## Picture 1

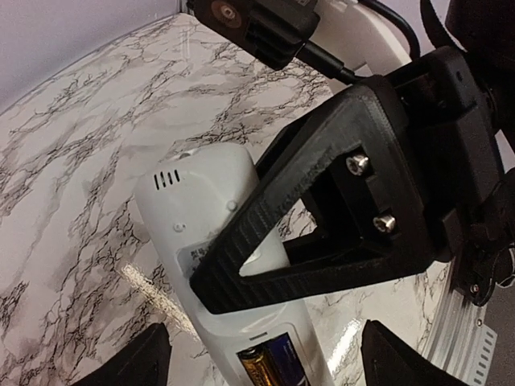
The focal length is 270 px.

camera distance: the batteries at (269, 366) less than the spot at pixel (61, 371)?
yep
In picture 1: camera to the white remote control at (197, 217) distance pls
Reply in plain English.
Roughly 84 mm.
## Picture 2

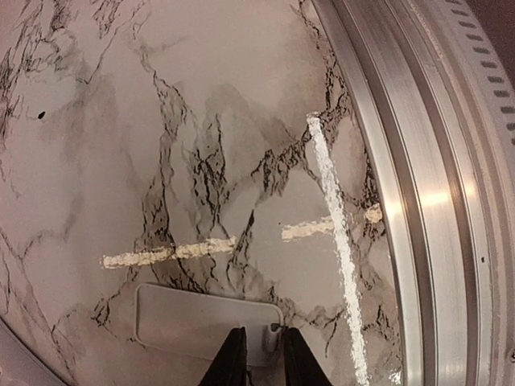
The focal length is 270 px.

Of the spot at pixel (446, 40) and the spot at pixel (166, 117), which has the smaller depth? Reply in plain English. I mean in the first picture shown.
The spot at pixel (446, 40) is nearer the lens.
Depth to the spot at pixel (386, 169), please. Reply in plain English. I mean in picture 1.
Roughly 74 mm from the viewpoint.
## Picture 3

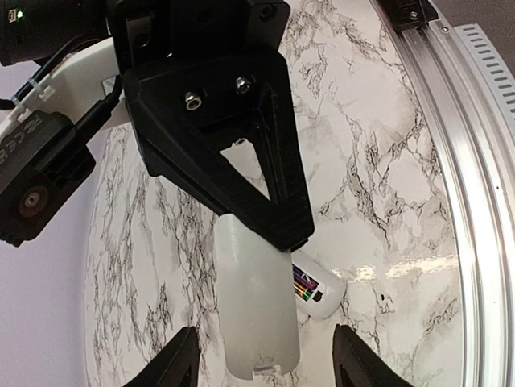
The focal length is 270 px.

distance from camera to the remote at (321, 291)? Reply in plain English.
Close to 241 mm.
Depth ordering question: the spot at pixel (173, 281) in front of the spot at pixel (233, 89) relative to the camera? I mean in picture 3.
nope
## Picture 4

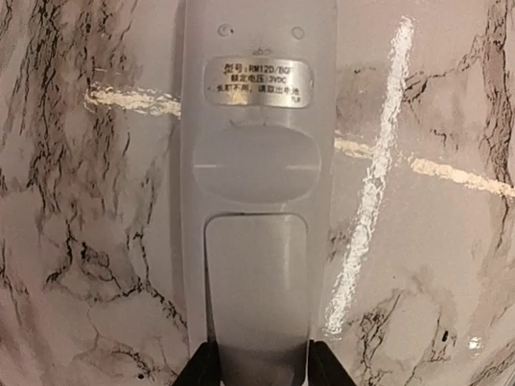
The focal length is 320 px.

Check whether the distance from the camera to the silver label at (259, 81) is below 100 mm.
yep
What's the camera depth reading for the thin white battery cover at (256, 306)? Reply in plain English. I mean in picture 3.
87 mm, roughly.
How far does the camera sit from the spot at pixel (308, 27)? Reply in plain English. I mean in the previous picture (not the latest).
The spot at pixel (308, 27) sits about 375 mm away.
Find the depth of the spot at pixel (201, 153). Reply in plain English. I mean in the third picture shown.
Looks like 89 mm.
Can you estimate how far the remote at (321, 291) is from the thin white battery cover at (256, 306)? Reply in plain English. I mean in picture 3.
I'd say 171 mm.
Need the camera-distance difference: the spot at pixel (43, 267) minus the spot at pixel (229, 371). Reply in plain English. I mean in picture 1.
122 mm farther.
